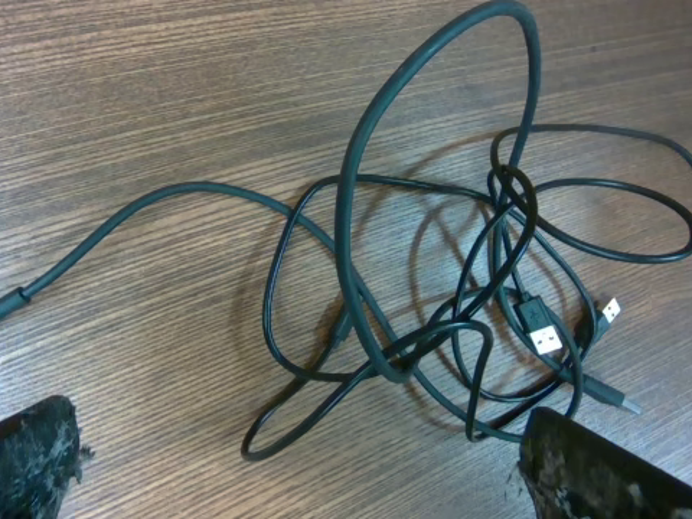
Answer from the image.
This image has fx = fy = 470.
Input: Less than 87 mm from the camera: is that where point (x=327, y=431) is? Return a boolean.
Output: False
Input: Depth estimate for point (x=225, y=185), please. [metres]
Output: 0.196 m
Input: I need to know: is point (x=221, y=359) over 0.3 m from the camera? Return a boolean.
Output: False
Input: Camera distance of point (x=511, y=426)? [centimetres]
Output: 25.8 cm
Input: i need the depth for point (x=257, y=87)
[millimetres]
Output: 205 mm
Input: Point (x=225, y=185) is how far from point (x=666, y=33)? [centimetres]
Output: 31.5 cm
